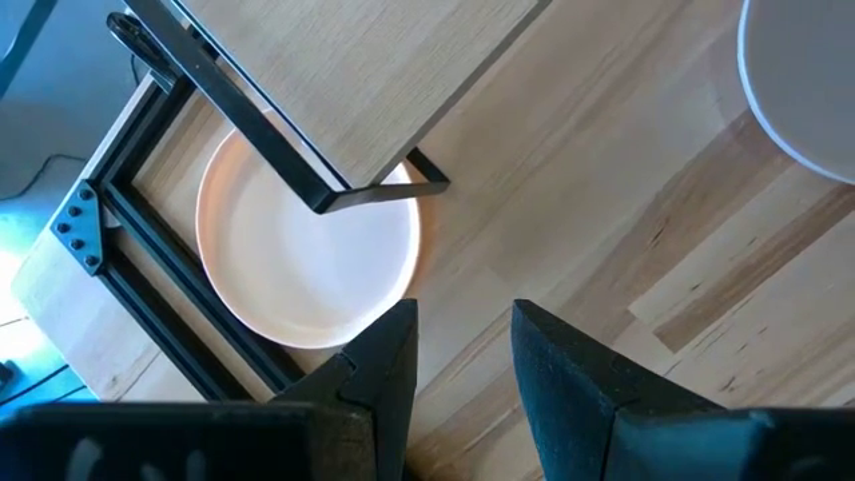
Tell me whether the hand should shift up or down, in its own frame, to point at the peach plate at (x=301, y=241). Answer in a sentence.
It's down in the gripper's frame.
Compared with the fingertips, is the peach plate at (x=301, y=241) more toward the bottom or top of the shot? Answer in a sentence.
The peach plate at (x=301, y=241) is closer to the top edge than the fingertips.
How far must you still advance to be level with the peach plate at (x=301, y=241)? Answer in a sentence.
That'd be 233 millimetres.
